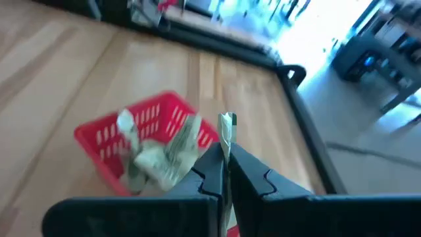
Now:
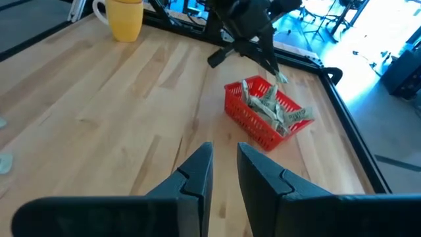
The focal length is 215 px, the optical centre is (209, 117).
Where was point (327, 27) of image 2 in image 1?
[283, 9]
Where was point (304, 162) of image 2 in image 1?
out of view
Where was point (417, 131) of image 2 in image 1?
[362, 114]
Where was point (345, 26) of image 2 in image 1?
[299, 9]
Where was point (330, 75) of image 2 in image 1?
[291, 73]
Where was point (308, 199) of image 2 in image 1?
on the gripper
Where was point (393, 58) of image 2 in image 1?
[342, 43]
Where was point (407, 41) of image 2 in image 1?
[353, 26]
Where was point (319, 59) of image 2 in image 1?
[276, 50]
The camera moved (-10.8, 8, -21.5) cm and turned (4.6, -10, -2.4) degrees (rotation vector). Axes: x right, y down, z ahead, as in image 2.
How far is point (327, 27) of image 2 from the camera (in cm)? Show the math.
Match in image 1: (283, 9)
Lens distortion: small
Corrected for the turn = (283, 9) rotated by (-4.6, 10, 2.4) degrees = (329, 26)
Shift in x = 329 − 327 = 2 px, too small to triangulate
Estimated depth ≈ 384.6 cm
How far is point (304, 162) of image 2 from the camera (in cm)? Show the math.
Match in image 1: out of view, so can't triangulate
Estimated depth ≈ 39.4 cm
